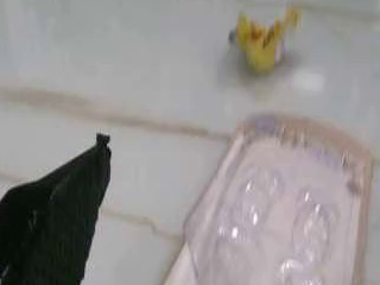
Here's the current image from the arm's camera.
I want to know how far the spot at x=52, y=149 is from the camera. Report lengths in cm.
around 32.7 cm
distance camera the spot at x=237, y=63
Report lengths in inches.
around 17.0 in
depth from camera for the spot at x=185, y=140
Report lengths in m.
around 0.331 m
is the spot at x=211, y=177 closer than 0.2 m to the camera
no
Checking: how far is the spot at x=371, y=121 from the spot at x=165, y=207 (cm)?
around 20.7 cm
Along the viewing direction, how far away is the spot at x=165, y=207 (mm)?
around 277 mm
